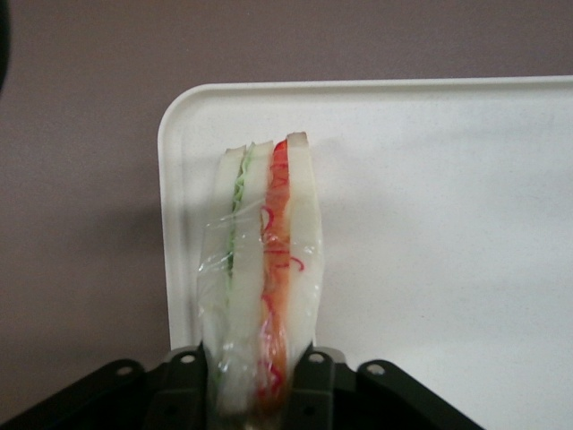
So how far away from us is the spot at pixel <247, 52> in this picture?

Approximately 20.7 centimetres.

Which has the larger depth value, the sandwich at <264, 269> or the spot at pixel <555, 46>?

The spot at pixel <555, 46>.

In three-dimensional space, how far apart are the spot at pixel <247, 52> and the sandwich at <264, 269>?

Approximately 14.6 centimetres.

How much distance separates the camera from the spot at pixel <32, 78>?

Approximately 21.7 centimetres.

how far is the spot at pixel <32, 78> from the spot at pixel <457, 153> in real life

Approximately 26.7 centimetres.

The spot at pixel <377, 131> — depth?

Approximately 20.8 centimetres.

